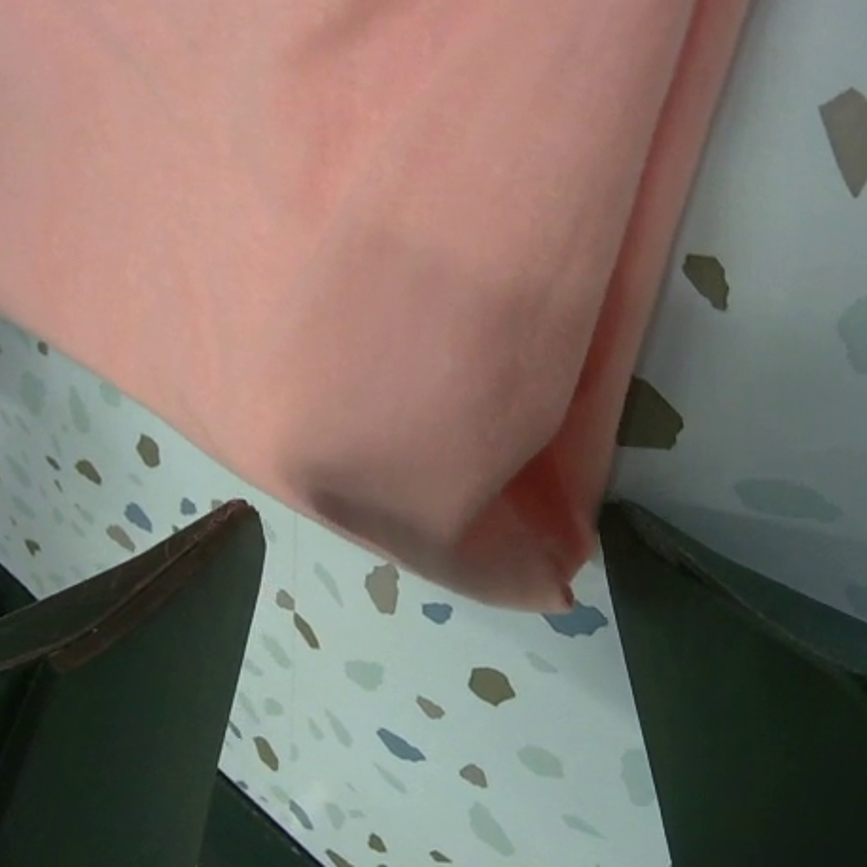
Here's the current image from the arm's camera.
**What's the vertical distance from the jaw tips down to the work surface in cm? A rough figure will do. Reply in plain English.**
The drop is 2 cm.

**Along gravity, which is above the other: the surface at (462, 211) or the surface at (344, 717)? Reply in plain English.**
The surface at (462, 211) is higher.

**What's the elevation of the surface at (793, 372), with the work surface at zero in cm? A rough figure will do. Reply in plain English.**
It's 0 cm up.

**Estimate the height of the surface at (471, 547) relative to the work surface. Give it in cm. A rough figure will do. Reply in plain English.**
It's 3 cm up.

